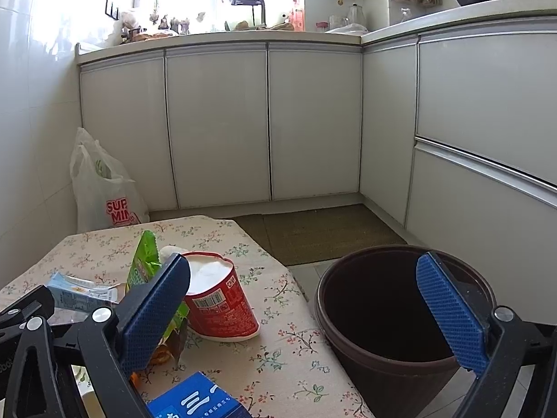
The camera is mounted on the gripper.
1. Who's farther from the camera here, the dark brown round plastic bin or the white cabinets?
The white cabinets, it's more distant.
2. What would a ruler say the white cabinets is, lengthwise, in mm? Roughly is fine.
Somewhere around 616 millimetres.
